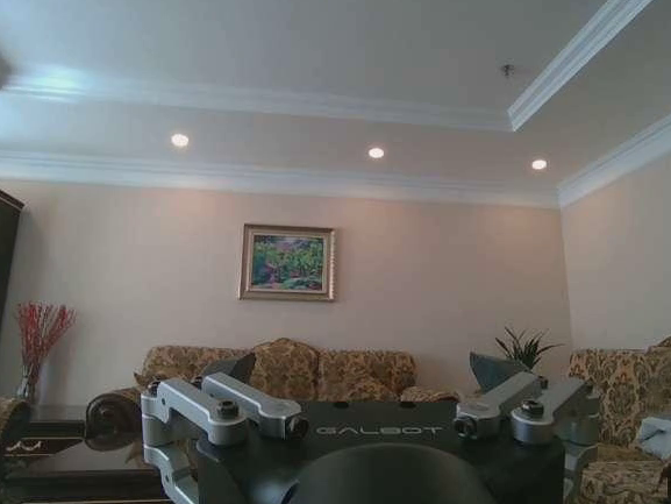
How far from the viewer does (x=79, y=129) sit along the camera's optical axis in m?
3.349

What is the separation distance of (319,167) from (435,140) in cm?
104.2

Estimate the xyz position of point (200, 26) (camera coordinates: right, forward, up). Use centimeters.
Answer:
(-72.0, 242.7, 120.5)

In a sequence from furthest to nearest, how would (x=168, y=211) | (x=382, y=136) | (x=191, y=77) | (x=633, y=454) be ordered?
(x=168, y=211)
(x=382, y=136)
(x=191, y=77)
(x=633, y=454)

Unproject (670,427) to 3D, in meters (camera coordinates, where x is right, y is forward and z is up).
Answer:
(1.282, 1.698, -0.673)

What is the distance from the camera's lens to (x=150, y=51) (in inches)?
103.81

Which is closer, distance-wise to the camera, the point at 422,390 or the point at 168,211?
the point at 422,390

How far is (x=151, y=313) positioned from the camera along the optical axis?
359.7 centimetres

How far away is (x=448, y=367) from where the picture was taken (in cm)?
378.5

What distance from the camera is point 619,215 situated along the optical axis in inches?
138.71

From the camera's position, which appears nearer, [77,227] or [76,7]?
[76,7]

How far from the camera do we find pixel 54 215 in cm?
367.2

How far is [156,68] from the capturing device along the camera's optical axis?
2.783m

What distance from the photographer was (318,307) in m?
3.777

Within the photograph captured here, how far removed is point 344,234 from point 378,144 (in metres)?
0.841

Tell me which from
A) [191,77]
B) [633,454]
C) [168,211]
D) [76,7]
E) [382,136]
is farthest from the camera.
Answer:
[168,211]

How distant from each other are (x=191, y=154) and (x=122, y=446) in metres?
2.460

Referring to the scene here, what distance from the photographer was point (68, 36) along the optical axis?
8.258 feet

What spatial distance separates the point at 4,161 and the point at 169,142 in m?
1.434

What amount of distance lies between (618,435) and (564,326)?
190.2cm

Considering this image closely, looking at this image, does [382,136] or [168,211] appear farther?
[168,211]

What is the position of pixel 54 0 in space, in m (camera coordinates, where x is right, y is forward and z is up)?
(-1.404, 2.273, 1.255)

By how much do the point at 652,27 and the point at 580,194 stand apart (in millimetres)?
1987
